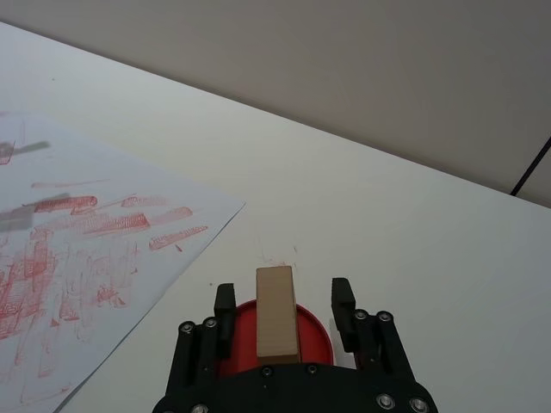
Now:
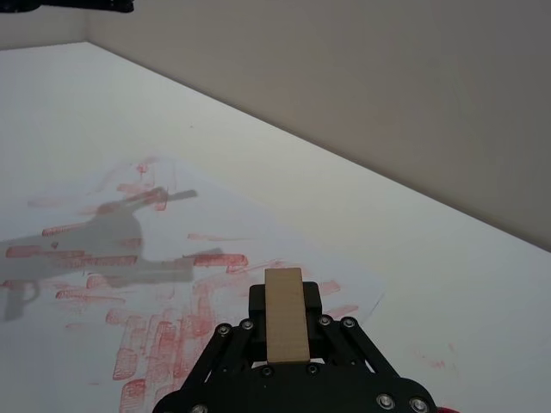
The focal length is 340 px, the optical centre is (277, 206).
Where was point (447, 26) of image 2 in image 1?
out of view
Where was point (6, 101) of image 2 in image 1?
out of view
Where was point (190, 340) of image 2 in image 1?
[20, 282]
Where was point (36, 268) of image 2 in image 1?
out of view
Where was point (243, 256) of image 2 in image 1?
[92, 197]
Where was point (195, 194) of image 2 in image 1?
[47, 145]
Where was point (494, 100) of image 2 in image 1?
[339, 12]
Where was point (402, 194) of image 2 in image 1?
[274, 122]
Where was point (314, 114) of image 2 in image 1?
[185, 53]
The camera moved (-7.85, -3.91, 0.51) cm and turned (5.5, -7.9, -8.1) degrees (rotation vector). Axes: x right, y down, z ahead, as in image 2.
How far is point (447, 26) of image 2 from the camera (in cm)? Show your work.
Match in image 1: out of view, so can't triangulate
Depth by eye: about 31.5 cm
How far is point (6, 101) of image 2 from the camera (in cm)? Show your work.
Match in image 1: out of view, so can't triangulate
Depth by eye: about 45.8 cm
